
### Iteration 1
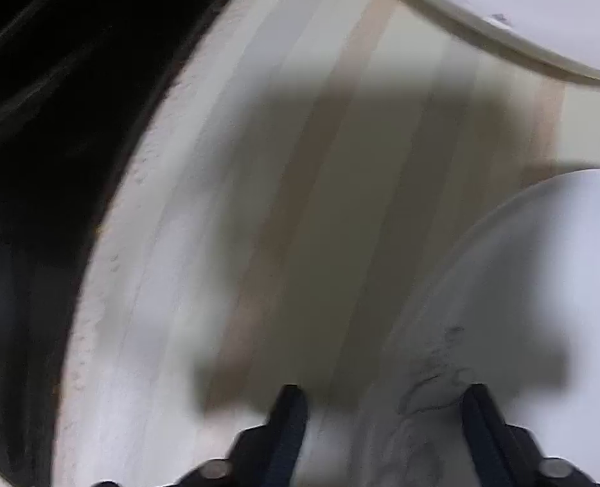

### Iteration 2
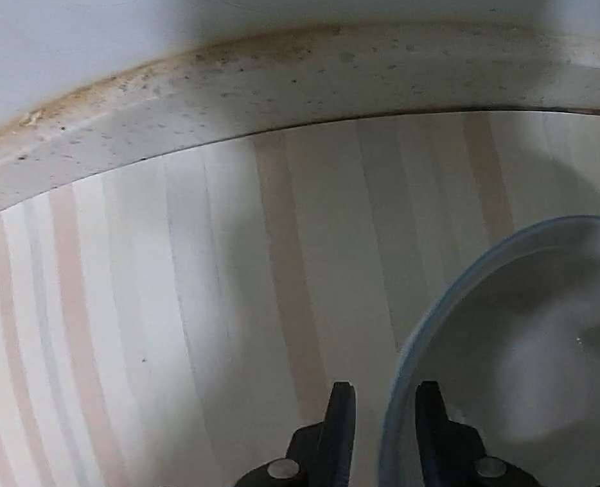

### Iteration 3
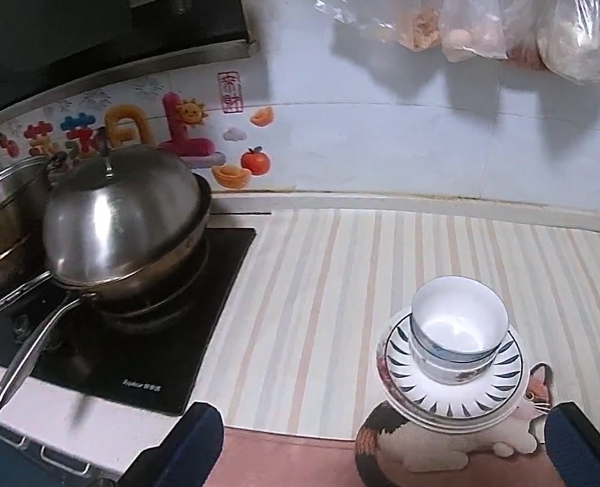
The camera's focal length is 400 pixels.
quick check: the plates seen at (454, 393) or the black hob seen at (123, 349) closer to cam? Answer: the plates
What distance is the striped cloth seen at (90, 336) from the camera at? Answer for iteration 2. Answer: 5.3 inches
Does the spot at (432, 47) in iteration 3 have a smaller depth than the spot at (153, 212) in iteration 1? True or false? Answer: false
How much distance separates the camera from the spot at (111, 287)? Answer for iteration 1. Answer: 5.6 inches
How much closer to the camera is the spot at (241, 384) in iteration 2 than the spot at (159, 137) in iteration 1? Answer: 0.9 inches
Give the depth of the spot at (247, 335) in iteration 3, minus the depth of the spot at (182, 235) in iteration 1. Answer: 17.1 inches
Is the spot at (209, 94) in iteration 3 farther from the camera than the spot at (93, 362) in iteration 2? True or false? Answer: true
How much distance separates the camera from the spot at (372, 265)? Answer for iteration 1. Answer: 5.5 inches
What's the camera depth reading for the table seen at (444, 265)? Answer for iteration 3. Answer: 25.1 inches
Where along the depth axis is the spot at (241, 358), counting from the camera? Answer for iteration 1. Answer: 5.3 inches
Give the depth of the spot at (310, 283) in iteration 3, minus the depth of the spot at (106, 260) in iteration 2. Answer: 19.9 inches
